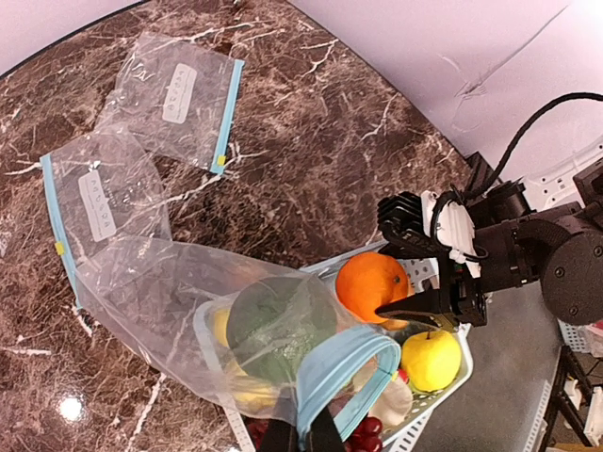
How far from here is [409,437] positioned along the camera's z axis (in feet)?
1.226

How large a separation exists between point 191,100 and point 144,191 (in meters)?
0.156

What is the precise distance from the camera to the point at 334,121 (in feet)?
1.686

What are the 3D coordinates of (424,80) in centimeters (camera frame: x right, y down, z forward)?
(29.2, -32.8, 63.1)

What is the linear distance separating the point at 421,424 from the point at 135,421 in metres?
0.383

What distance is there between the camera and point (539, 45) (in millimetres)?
425

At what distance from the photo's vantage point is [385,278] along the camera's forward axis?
305 millimetres

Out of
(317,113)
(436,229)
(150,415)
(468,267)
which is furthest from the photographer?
(317,113)

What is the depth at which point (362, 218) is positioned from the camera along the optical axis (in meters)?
0.467

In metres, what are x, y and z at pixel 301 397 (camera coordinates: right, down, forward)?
(0.002, 0.046, 0.079)

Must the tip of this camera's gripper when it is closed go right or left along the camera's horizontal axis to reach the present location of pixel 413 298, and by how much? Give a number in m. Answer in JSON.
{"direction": "right", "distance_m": 0.100}

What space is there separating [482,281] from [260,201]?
281 millimetres

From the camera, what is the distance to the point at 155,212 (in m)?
0.355

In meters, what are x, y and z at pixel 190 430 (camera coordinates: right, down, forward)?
(-0.111, 0.221, 0.291)

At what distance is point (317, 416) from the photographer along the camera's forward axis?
0.072m

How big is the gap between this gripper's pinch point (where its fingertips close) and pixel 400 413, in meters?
0.258

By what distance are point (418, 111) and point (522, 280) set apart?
1.690 ft

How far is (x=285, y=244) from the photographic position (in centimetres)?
40.8

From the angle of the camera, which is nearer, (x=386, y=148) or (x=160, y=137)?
(x=160, y=137)

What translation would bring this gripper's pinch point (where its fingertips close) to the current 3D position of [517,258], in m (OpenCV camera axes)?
(0.173, -0.030, 0.118)

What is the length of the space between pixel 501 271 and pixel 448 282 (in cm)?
4.5

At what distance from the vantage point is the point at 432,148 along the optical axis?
23.54 inches

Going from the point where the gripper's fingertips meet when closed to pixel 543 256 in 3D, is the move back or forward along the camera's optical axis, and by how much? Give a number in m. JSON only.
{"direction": "forward", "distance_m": 0.082}

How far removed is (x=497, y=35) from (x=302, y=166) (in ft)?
1.573

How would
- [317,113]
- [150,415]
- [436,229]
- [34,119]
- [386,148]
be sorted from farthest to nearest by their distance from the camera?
1. [386,148]
2. [317,113]
3. [34,119]
4. [150,415]
5. [436,229]

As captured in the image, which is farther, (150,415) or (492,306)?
(492,306)

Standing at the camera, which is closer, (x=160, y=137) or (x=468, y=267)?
(x=468, y=267)
